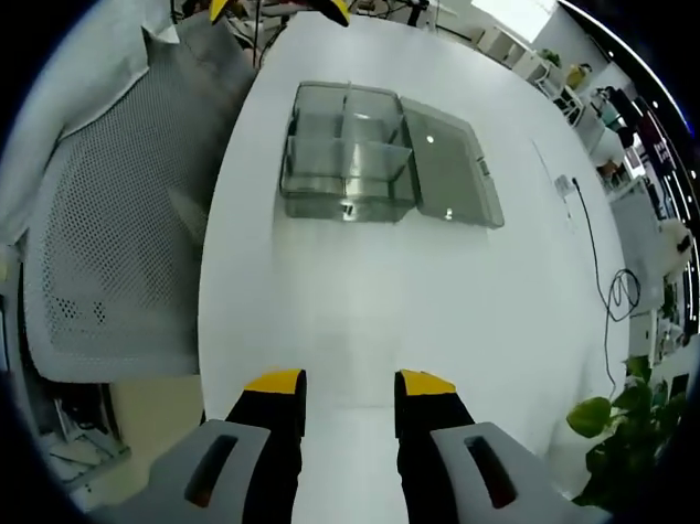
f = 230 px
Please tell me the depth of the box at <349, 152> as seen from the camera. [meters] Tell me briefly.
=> The box at <349, 152> is at a depth of 0.197 meters.
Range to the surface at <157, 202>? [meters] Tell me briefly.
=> From the lens, the surface at <157, 202> is about 0.156 meters away.
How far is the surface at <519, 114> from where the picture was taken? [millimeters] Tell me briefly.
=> The surface at <519, 114> appears at a camera distance of 389 millimeters.
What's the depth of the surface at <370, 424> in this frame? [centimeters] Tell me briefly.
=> The surface at <370, 424> has a depth from the camera of 17.6 centimeters.
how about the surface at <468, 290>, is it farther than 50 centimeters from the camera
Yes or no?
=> no
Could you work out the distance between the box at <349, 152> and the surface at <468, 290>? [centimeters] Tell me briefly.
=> Taking depth into account, the box at <349, 152> and the surface at <468, 290> are 18.6 centimeters apart.
